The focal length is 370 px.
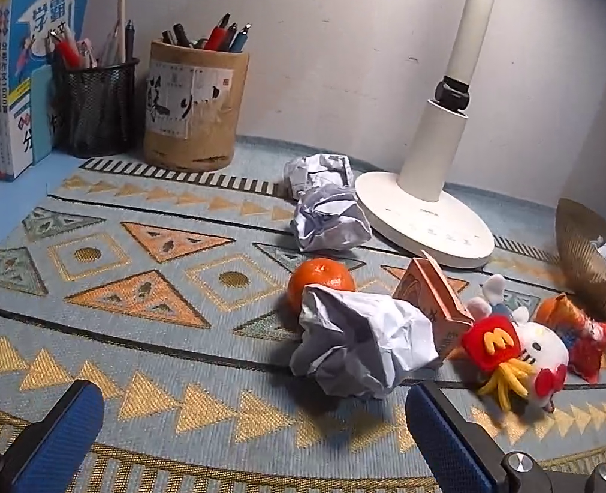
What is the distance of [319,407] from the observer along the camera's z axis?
0.170m

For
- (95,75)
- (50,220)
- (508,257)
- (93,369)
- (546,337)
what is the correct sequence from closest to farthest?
(93,369)
(546,337)
(50,220)
(95,75)
(508,257)

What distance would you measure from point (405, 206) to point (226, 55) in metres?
0.220

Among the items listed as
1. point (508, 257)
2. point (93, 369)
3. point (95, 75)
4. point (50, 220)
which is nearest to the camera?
point (93, 369)

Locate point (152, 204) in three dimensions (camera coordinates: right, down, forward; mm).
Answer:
(-122, -36, 284)

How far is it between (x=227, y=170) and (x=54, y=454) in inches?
12.94

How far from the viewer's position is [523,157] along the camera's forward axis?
441mm

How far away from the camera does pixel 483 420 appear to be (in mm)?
183

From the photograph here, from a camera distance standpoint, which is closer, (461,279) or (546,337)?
(546,337)

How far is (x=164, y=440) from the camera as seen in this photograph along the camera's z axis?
0.134 metres

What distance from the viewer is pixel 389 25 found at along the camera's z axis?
1.160ft

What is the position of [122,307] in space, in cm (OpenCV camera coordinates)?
(-10.2, 3.4, 18.9)

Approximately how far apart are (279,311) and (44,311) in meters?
0.141

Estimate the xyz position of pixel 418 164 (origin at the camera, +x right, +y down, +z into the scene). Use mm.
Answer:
(123, -87, 371)

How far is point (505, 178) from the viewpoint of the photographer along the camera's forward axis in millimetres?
458

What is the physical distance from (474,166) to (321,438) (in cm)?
41.7

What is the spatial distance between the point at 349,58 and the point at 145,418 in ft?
1.289

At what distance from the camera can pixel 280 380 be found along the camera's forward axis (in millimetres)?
178

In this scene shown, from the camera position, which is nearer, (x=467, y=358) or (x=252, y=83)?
(x=467, y=358)

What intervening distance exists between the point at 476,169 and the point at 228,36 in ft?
1.138

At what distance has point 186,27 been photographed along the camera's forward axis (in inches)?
13.56

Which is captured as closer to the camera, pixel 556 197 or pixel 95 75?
pixel 95 75

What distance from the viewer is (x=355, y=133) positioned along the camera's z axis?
426 millimetres
